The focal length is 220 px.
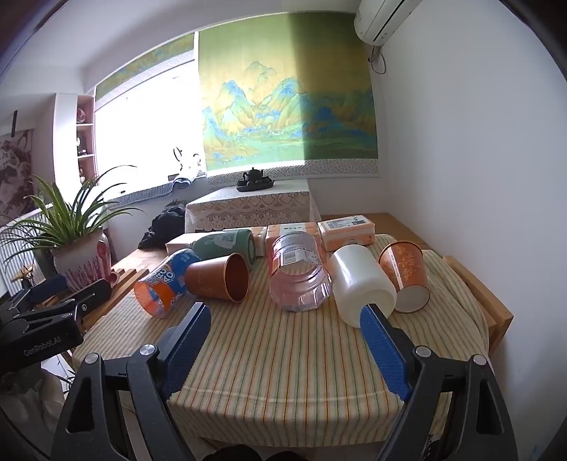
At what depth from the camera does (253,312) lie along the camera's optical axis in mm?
295

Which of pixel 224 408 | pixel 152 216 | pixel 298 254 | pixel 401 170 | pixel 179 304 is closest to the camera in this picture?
pixel 224 408

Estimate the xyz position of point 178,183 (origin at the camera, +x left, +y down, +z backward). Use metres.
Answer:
(0.962, -0.562, -1.757)

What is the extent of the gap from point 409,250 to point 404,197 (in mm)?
1416

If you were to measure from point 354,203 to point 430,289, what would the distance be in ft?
5.338

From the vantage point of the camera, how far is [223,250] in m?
0.371

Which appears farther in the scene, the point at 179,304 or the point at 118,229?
the point at 118,229

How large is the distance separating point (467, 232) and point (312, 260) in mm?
960

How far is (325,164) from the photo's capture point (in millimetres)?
1689

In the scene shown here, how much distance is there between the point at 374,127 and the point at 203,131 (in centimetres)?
147.2

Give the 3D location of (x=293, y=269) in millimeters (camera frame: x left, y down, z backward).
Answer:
(-11, 28, -258)

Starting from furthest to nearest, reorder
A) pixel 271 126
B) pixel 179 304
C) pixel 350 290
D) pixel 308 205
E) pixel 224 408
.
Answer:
pixel 271 126
pixel 308 205
pixel 179 304
pixel 350 290
pixel 224 408

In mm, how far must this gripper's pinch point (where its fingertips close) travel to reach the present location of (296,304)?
156

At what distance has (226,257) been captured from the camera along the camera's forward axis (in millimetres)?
299

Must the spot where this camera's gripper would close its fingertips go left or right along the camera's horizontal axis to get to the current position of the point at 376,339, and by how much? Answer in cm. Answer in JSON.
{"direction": "right", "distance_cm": 4.2}

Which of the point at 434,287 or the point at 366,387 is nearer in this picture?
the point at 366,387

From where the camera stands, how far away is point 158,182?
1917mm

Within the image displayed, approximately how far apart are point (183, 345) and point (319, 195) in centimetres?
181.5

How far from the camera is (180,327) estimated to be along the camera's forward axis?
8.7 cm

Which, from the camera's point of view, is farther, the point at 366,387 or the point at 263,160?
the point at 263,160

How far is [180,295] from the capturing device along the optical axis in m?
0.313

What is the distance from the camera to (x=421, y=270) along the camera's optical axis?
0.795ft

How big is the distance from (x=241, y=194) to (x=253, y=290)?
1018 millimetres

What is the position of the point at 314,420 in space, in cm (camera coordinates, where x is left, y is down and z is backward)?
(-2.6, 15.1, -14.3)

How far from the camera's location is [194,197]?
1.879 metres

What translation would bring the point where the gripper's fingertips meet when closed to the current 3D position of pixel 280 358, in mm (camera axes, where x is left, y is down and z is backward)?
(5, 86, -87)

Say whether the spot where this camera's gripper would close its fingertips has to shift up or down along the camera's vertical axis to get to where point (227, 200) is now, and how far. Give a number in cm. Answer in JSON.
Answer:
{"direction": "up", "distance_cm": 28.6}
